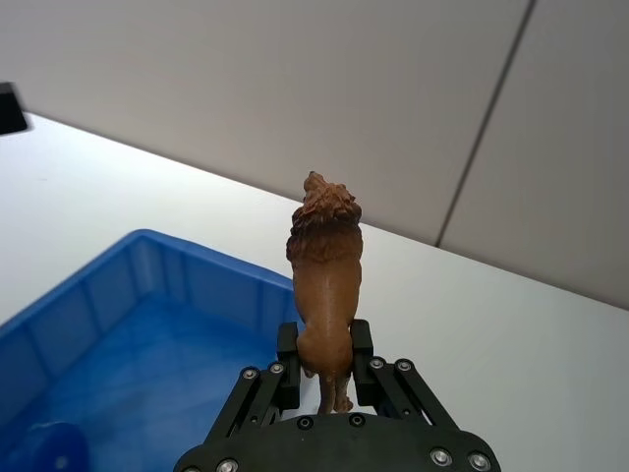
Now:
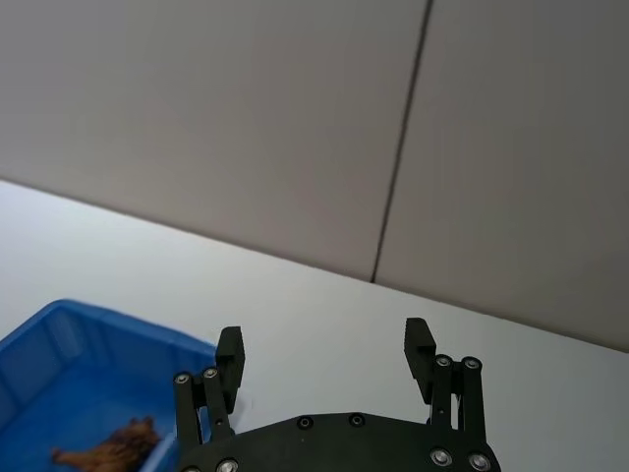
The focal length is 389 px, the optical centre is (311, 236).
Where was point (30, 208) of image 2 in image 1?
[85, 150]
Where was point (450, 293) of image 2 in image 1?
[520, 262]
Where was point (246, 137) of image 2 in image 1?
[323, 84]
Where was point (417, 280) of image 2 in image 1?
[486, 247]
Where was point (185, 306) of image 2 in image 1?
[250, 254]
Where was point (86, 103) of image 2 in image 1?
[152, 42]
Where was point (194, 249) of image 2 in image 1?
[253, 200]
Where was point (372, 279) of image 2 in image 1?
[437, 243]
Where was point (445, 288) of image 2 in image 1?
[516, 256]
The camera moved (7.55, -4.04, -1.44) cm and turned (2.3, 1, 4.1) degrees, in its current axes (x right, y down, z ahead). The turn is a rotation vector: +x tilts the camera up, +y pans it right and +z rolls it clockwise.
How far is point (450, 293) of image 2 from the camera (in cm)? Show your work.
Match in image 1: (520, 262)
Lens distortion: small
Corrected for the turn = (520, 262) rotated by (-2.3, -1, -4.1) degrees = (514, 263)
Disparity in x = 514 - 450 = 64 px
Pixels from centre = 514 - 311 = 203 px
Depth = (focal length × move right - pixels from centre × move ahead) / disparity = (389 × 7.55 - 203 × (-1.44)) / 64 = (2936.95 - (-292.32)) / 64 = 3229.27 / 64 = 50.5 cm
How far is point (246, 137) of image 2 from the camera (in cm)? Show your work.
Match in image 1: (323, 84)
Lens distortion: small
Corrected for the turn = (323, 84) rotated by (-2.3, -1, -4.1) degrees = (306, 102)
Disparity in x = 306 - 246 = 60 px
Pixels from centre = 306 - 311 = -5 px
Depth = (focal length × move right - pixels from centre × move ahead) / disparity = (389 × 7.55 - (-5) × (-1.44)) / 60 = (2936.95 - 7.2) / 60 = 2929.75 / 60 = 48.8 cm
